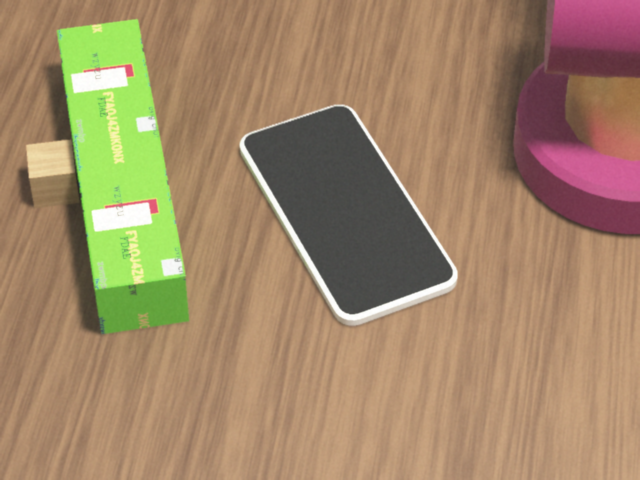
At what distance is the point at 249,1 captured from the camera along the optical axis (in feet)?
3.863

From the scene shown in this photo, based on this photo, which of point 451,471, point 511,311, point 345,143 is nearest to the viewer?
point 451,471

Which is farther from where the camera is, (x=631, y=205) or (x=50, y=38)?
(x=50, y=38)

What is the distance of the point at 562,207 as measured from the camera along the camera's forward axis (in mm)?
1056

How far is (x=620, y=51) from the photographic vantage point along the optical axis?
96.8 cm

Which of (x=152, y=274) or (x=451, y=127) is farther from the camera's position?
(x=451, y=127)

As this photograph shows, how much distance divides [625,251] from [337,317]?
0.543 feet

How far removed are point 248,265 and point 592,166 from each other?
0.195 m

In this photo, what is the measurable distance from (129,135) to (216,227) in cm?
7.0

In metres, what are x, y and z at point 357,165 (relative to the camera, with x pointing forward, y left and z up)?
(1.078, -0.021, 0.042)

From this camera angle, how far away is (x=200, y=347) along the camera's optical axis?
3.302 feet

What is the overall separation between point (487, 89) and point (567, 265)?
0.456 ft

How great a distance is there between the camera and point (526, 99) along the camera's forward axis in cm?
107.4

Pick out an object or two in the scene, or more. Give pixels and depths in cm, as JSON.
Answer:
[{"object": "phone", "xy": [347, 215], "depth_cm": 105.4}, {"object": "box", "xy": [122, 179], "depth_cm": 103.0}]

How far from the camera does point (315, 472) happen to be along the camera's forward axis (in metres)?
0.956

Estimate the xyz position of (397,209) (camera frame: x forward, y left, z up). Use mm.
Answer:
(1057, -43, 17)

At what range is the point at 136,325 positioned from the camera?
101.1 cm

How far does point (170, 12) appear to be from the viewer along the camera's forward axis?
1171 mm
